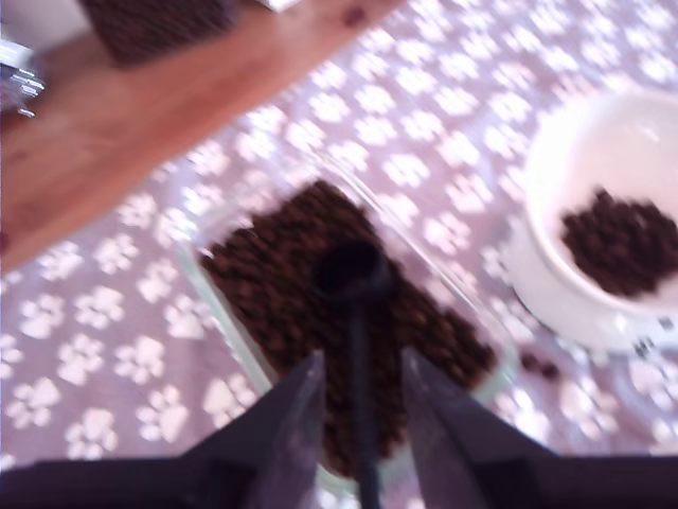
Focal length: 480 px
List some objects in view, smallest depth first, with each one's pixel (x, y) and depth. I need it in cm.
brown coffee bean: [550, 370], 28.8 cm
brown coffee bean: [529, 361], 29.2 cm
white bowl: [626, 145], 29.5 cm
clear glass container: [267, 194], 38.0 cm

